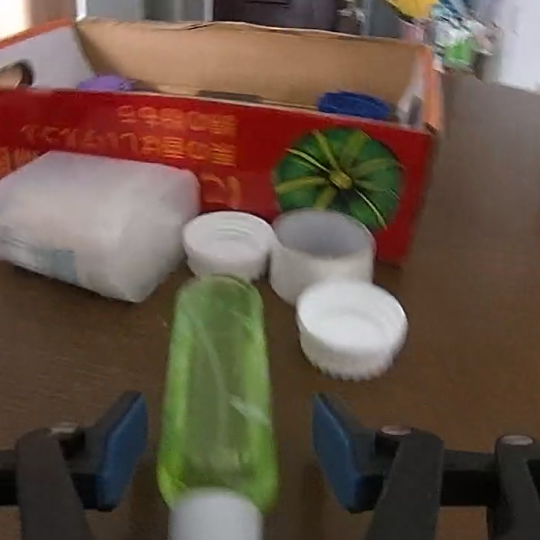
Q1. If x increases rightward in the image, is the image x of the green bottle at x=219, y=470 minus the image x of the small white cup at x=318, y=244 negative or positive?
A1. negative

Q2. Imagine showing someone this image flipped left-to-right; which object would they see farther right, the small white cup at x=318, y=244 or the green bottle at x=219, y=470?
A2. the green bottle

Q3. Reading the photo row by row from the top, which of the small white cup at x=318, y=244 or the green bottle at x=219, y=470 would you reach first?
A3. the small white cup

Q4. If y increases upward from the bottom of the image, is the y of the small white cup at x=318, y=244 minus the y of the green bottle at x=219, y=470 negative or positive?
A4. positive

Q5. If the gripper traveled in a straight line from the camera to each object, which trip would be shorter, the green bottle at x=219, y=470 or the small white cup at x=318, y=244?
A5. the green bottle

